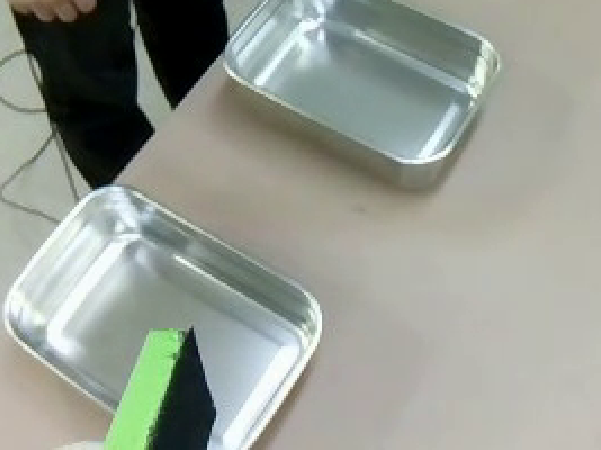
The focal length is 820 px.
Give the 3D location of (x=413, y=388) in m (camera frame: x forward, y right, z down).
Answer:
(0.524, 0.072, 0.107)

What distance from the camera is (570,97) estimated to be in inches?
24.33

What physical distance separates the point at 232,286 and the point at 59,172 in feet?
4.01

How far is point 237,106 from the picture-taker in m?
0.63

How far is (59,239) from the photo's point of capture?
533 mm

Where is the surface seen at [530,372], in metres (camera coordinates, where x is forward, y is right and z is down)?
(0.523, 0.150, 0.100)

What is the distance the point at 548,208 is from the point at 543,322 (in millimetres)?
89

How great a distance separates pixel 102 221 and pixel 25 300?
7.5 cm

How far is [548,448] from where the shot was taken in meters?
0.50

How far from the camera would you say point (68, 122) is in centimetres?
120.1

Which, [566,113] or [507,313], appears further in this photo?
[566,113]

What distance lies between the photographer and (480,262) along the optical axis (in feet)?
1.84

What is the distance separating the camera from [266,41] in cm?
62.0

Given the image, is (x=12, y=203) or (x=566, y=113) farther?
(x=12, y=203)

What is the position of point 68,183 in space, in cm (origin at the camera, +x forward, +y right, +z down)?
(165.4, -48.2, -7.9)

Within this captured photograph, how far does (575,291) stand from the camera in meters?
0.55

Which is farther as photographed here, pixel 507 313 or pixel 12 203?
pixel 12 203

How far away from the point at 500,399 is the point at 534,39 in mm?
305

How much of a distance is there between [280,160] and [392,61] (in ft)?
0.41

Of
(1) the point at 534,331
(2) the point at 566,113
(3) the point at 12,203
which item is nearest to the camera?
(1) the point at 534,331

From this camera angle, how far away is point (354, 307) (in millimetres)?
551

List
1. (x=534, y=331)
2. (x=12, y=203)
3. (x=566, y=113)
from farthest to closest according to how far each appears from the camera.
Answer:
1. (x=12, y=203)
2. (x=566, y=113)
3. (x=534, y=331)

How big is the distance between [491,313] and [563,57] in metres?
0.23
